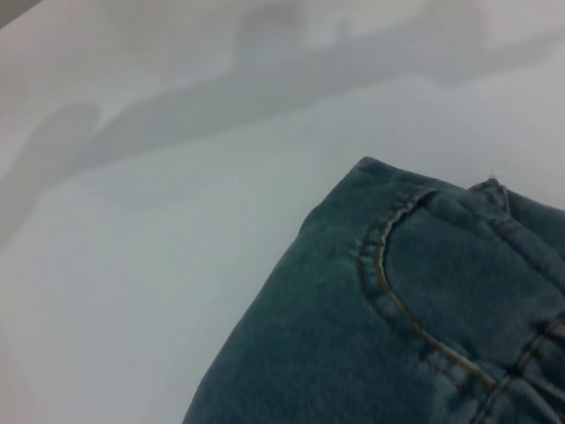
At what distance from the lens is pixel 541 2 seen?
40.5cm

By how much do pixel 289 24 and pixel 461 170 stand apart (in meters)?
0.201

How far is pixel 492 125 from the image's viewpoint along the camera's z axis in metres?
0.360

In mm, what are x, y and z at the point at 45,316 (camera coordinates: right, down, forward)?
(-137, 61, 396)

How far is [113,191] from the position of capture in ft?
1.465

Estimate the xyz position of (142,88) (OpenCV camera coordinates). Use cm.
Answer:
(-10.3, -9.1, 50.9)

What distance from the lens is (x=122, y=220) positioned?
0.424 meters

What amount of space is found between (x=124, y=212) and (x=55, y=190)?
7.3 cm

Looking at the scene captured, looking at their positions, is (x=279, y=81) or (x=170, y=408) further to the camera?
(x=279, y=81)

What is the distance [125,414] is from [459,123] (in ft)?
0.749

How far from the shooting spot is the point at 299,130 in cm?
41.5

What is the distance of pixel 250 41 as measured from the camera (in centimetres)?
49.5

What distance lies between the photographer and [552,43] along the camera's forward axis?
38.1 cm

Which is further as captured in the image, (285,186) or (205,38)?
(205,38)

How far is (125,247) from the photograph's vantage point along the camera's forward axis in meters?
0.407

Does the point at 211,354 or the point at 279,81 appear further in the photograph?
the point at 279,81

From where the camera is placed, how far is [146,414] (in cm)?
32.7

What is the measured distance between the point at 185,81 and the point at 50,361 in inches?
8.73

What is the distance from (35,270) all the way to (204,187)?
118mm

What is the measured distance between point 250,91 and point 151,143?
7.6 cm

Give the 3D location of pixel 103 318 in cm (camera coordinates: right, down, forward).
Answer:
(-9.9, 5.9, 37.8)
